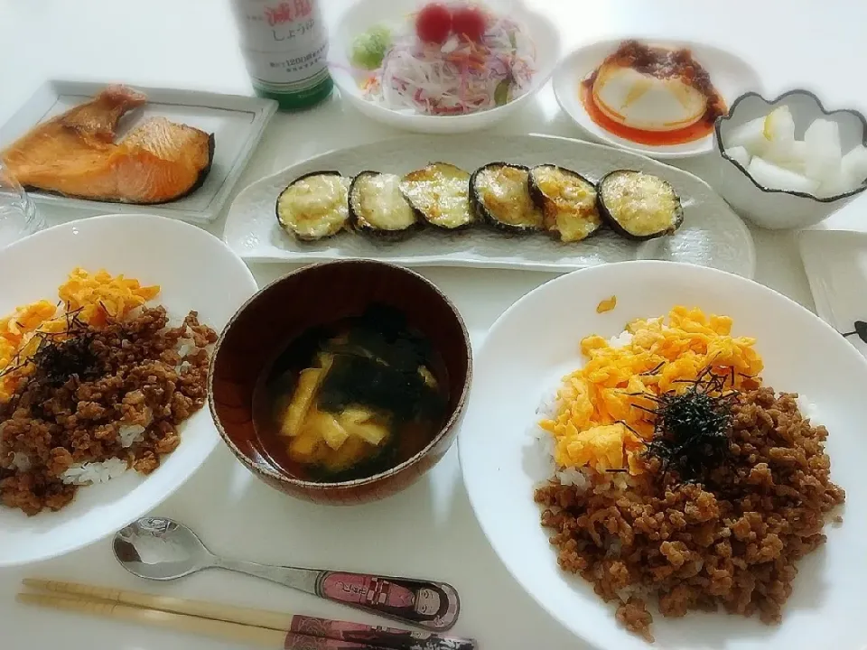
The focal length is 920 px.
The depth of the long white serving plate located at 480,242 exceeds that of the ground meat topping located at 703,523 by 153 mm.
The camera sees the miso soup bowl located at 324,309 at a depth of 458 mm.
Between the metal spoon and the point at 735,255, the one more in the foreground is the metal spoon.
